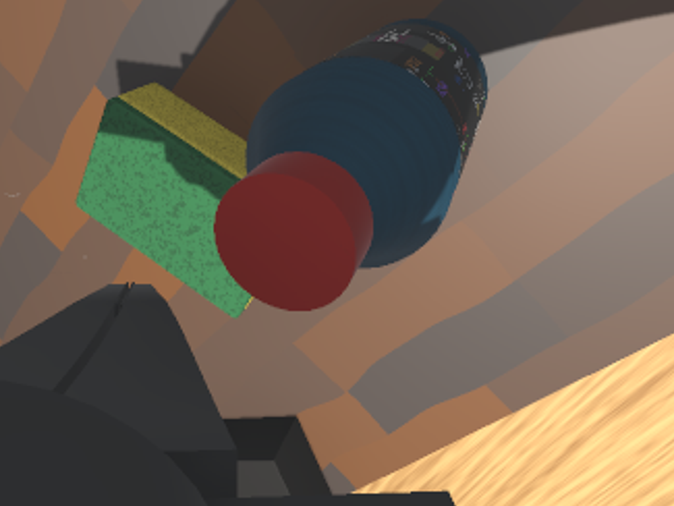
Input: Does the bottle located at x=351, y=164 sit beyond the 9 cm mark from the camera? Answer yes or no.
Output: yes
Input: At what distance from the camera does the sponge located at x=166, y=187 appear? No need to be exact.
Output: 24 cm, roughly.
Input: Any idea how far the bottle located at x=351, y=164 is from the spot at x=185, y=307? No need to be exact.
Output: ~22 cm
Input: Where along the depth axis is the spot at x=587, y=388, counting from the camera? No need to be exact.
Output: Somewhere near 26 cm.
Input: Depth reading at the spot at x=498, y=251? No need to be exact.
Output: Approximately 25 cm.
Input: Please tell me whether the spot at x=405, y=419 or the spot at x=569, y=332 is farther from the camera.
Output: The more distant is the spot at x=405, y=419.
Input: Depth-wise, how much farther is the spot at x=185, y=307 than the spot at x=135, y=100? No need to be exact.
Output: I'd say 8 cm.
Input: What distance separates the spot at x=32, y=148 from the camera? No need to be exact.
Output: It's 30 cm away.
